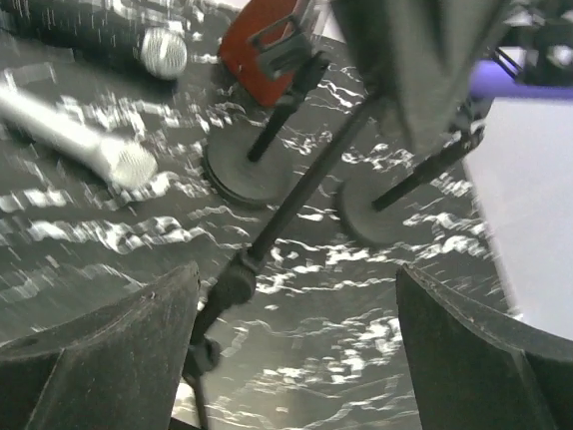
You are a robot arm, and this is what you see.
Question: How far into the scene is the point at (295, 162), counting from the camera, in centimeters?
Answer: Around 52.9 cm.

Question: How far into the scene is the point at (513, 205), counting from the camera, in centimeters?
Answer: 61.6 cm from the camera.

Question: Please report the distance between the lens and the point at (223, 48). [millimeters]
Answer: The point at (223, 48) sits about 536 mm away.

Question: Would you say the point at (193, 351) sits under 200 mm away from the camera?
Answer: No.

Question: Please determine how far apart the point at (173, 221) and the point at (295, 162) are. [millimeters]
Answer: About 190 mm apart.

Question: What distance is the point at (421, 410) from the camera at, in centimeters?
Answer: Maybe 11.4 cm.

